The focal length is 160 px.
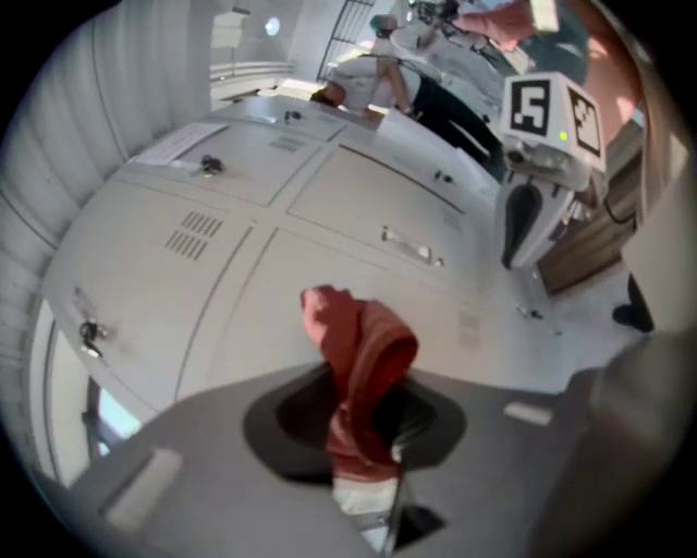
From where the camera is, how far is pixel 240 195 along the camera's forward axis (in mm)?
208

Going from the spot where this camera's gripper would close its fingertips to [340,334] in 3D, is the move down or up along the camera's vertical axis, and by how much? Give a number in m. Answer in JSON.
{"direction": "up", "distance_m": 0.021}

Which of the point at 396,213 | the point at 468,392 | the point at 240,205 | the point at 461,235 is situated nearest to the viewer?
the point at 468,392

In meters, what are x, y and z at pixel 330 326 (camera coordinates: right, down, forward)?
(-0.012, 0.029, 0.096)

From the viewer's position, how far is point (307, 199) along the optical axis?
245 millimetres

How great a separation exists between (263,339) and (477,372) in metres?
0.329

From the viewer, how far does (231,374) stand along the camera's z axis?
0.125 m

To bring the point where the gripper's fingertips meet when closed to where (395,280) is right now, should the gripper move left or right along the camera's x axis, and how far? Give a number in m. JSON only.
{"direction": "right", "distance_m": 0.059}

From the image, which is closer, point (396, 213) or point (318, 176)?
point (318, 176)

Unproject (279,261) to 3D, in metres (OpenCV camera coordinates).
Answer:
(-0.086, -0.022, 0.189)

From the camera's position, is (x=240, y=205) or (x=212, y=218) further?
(x=240, y=205)

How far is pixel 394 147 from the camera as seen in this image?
1.631 ft

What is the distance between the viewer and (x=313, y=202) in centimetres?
24.6

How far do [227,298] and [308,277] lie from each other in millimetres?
95

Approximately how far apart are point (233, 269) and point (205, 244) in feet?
0.188

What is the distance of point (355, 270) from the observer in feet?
0.718

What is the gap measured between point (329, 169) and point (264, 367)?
0.354 m

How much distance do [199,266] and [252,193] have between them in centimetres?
13.7

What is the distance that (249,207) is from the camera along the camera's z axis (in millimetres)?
205

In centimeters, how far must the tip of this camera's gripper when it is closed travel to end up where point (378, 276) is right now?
13.4

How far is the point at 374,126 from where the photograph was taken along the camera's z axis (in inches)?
24.35

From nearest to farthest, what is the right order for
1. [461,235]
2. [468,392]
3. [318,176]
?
[468,392] < [318,176] < [461,235]

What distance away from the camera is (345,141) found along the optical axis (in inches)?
15.22

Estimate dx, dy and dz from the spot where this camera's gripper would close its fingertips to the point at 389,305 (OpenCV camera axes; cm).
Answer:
(4.4, -1.7, 10.4)

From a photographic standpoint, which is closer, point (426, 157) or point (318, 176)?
point (318, 176)

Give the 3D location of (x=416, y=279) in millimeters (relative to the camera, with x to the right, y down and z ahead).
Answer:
(105, 1, 250)

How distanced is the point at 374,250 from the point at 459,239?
0.267 meters
